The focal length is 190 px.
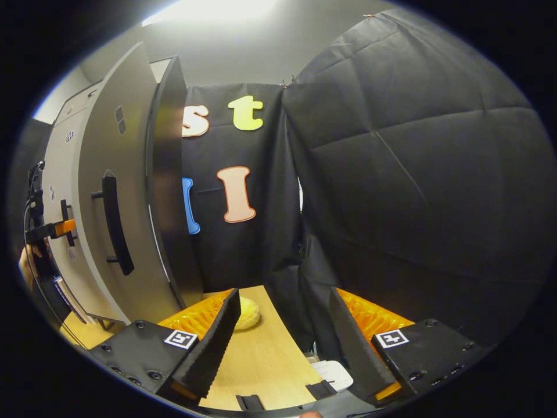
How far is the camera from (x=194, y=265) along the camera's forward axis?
69.4 centimetres

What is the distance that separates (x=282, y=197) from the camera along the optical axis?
42.68 inches

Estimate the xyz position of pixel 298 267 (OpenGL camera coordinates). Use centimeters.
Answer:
(12.4, -40.8, -109.6)

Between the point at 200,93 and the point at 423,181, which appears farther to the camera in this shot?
the point at 200,93

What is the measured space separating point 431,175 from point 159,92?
0.75 metres

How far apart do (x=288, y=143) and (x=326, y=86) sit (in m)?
0.51

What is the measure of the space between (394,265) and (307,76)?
41.40 inches

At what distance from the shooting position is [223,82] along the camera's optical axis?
3.202 ft

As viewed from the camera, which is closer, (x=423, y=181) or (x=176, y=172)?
(x=423, y=181)

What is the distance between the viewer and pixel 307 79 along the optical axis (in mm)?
743

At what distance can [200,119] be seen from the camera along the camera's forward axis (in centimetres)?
90.4

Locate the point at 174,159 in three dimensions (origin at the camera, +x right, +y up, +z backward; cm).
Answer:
(-38.4, 20.8, -59.0)

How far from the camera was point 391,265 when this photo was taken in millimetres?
488

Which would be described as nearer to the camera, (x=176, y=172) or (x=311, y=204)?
(x=176, y=172)

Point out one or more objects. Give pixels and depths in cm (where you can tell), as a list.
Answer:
- wooden floor (261, 360)
- small yellow ball (249, 314): 58.2 cm

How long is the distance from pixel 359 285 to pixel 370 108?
2.495 ft

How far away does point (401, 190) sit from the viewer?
415 mm

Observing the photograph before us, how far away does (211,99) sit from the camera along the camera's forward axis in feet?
3.05
